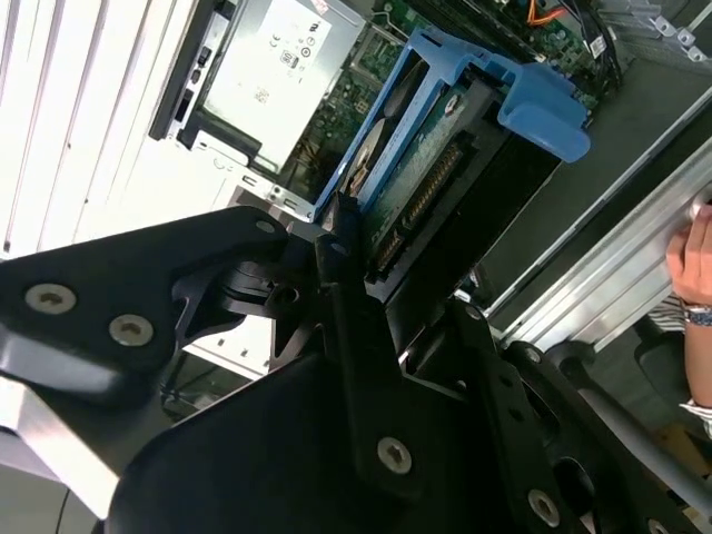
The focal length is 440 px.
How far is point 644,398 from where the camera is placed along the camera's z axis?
2004 millimetres

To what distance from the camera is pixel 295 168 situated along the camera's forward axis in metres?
0.397

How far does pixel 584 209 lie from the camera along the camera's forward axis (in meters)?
0.372

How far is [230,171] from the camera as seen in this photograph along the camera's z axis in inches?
13.93

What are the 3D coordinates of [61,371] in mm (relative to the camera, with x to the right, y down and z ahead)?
(-42, 15, 63)

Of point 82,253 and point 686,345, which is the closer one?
point 82,253

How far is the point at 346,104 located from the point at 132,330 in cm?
44.2

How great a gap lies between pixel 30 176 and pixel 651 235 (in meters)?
0.794

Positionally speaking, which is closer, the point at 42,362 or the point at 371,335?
the point at 42,362

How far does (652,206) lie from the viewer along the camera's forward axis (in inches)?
21.42

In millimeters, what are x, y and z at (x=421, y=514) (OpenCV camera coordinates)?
(10, 37, 64)

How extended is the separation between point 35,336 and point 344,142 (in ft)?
1.504

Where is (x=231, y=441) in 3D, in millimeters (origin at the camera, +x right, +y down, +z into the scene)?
(-17, 25, 62)

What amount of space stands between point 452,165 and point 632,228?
22.15 inches

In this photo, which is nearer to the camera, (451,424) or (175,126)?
(451,424)

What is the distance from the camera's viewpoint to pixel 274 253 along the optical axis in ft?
0.361

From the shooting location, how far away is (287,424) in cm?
6.9

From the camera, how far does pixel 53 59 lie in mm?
473

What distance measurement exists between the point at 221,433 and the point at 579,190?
1.358ft

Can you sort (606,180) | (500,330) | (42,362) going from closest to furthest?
(42,362) < (606,180) < (500,330)

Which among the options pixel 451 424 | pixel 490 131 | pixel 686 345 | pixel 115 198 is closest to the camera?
pixel 451 424

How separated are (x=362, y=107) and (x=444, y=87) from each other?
0.357 meters

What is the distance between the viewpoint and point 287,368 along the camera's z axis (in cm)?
7.8
